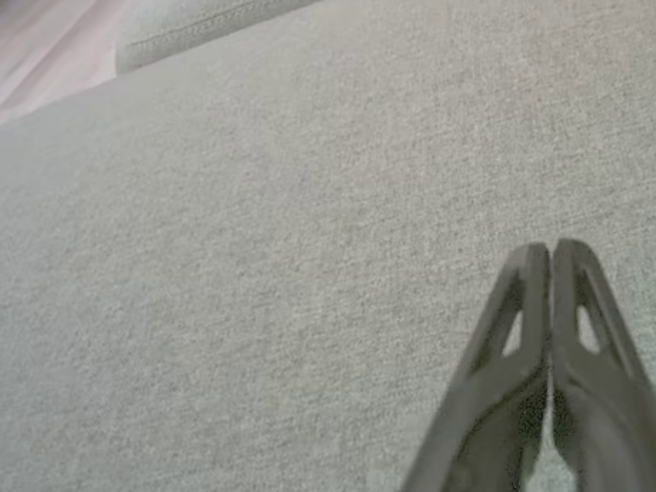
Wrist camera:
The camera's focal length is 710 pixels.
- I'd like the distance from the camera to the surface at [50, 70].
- 80.3 inches.
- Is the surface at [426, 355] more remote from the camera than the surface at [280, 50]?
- Nope.
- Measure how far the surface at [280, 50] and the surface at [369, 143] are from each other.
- 5.1 inches.
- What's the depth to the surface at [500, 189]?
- 7.8 inches.
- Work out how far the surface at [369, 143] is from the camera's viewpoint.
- 9.7 inches.
